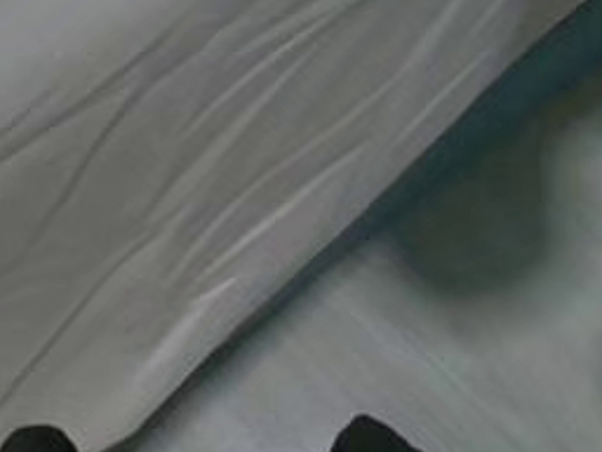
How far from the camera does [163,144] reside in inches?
9.51

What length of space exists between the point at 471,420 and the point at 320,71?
361 mm

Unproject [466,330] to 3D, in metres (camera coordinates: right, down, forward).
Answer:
(0.098, 0.064, 0.599)

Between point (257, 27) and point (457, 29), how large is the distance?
0.296 ft

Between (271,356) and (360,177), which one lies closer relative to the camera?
(360,177)

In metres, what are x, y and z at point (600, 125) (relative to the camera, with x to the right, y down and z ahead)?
(0.185, -0.061, 0.654)

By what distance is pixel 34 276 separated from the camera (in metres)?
0.244

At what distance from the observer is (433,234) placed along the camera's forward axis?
0.620 metres

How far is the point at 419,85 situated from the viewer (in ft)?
1.033

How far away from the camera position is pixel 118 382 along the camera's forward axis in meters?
0.320

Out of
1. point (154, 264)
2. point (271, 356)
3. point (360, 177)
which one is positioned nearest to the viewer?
point (154, 264)

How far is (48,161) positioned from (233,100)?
55mm

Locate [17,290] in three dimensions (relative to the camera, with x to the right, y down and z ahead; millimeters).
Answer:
(-74, 17, 242)

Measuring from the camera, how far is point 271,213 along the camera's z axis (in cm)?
30.8

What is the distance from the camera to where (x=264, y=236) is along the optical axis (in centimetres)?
31.5

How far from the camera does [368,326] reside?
596 millimetres

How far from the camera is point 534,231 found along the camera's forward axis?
2.055 ft

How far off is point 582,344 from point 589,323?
14 millimetres

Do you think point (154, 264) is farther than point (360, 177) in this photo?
No

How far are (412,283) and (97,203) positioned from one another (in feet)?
1.274

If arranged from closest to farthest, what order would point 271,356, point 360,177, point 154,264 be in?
1. point 154,264
2. point 360,177
3. point 271,356

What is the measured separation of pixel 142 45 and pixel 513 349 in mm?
434
